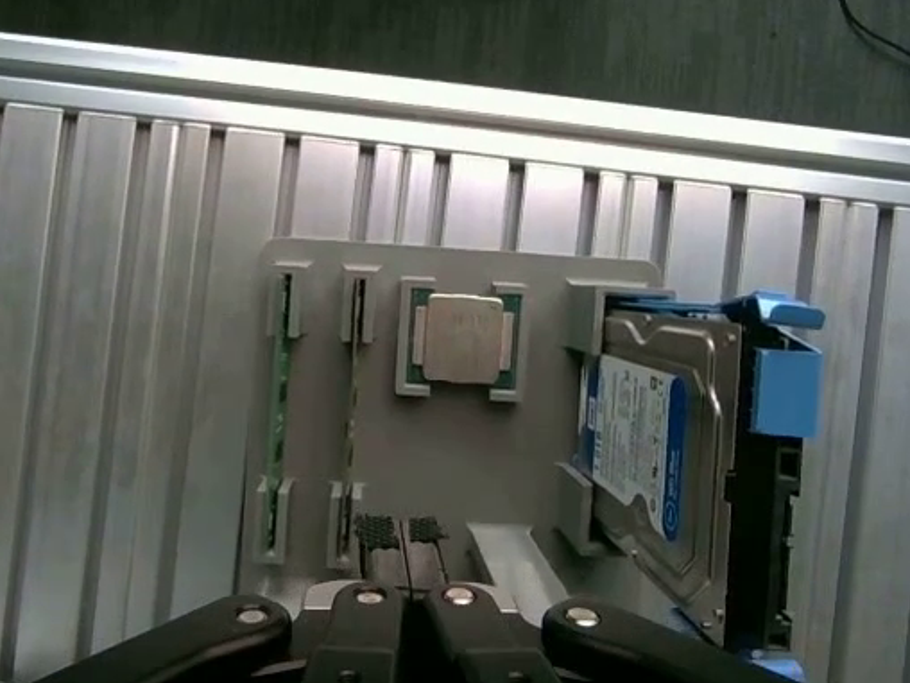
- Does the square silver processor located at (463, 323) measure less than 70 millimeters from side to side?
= Yes.
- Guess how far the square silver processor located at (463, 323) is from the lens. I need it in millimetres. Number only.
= 350
